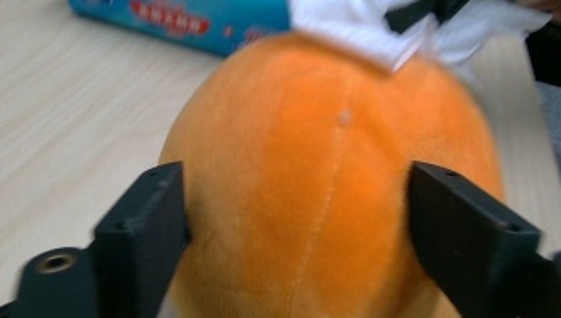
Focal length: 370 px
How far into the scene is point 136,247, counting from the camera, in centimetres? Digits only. 6.2
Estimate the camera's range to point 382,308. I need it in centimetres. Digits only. 8.2
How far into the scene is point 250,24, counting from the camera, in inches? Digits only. 9.5
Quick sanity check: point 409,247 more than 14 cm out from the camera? No.
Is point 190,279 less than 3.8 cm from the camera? No.
